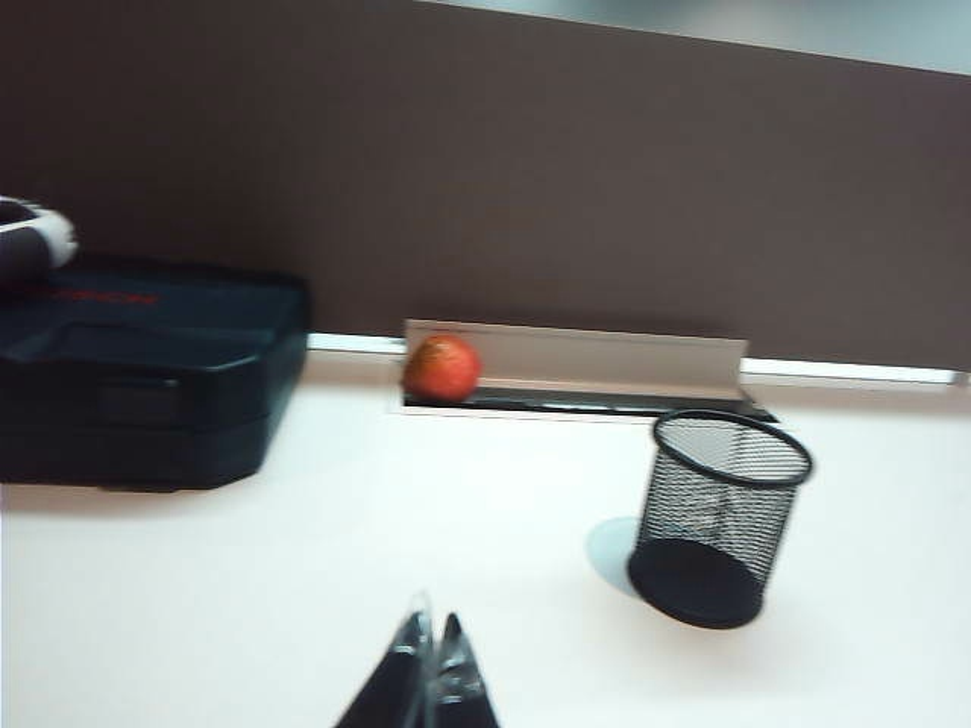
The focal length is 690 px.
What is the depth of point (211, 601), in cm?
37.5
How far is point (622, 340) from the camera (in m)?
0.734
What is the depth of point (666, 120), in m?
0.673
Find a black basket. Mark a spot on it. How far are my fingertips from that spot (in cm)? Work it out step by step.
Where the fingertips would meet: pixel (431, 641), depth ≈ 9.5 cm
Black basket: pixel (703, 511), depth ≈ 37.7 cm
Ahead = object depth - fingertip depth = 37.7 - 9.5 = 28.2 cm
Right of the fingertips ≈ 12.1 cm
Down from the fingertips ≈ 4.2 cm
Straight-line distance = √(ahead² + right² + down²) = √(28.2² + 12.1² + 4.2²) = 31.0 cm
